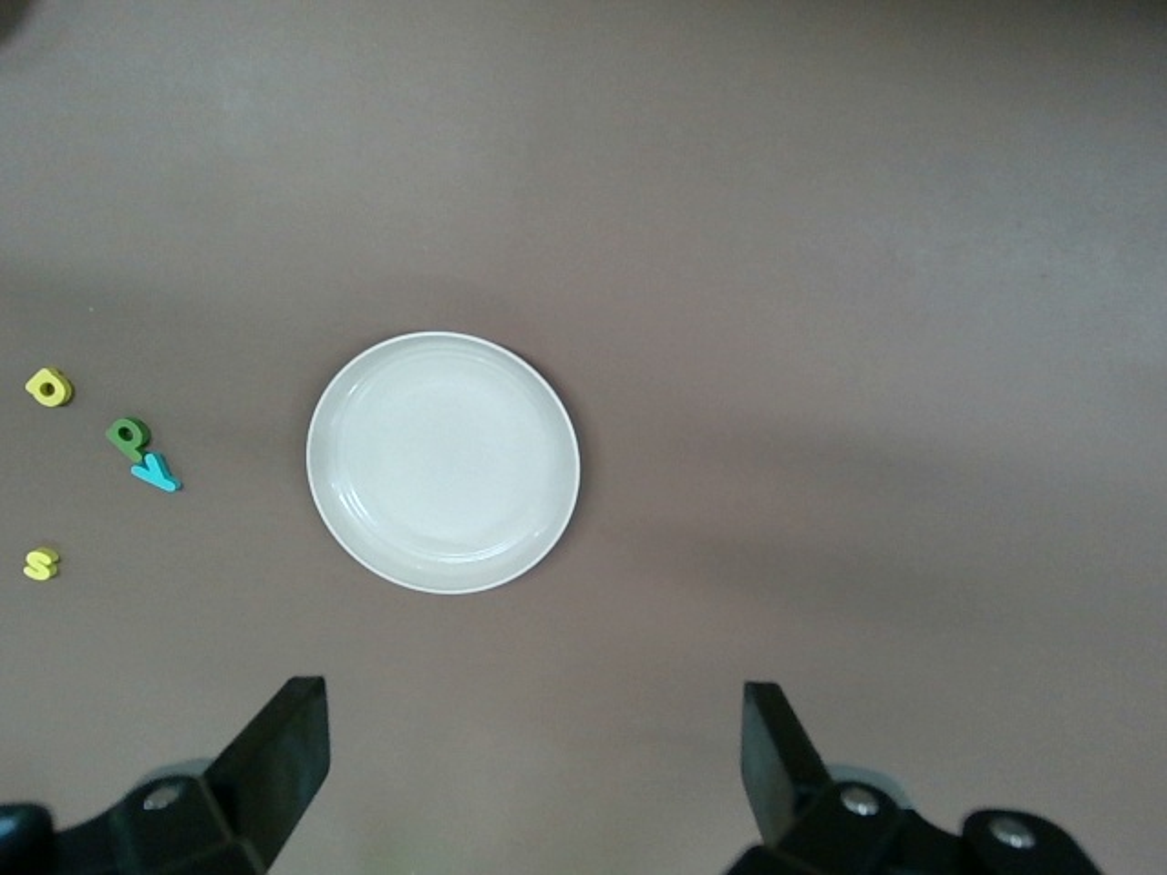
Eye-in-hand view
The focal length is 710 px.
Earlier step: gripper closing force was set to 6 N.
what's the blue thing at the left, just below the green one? a blue toy letter Y
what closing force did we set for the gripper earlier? The gripper closing force was set to 6 N.
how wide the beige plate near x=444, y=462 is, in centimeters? Around 20.0 centimetres across.
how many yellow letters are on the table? There are two yellow letters.
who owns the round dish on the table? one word Unknown
